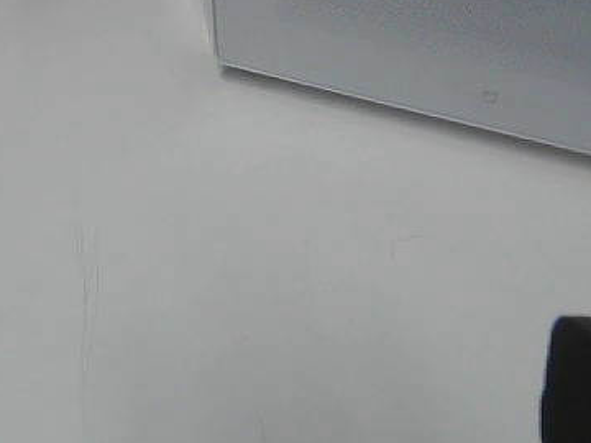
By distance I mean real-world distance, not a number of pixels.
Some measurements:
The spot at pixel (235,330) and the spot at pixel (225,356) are 16 millimetres apart.
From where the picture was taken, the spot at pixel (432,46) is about 414 millimetres away.
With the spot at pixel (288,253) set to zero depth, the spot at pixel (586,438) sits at -331 millimetres.
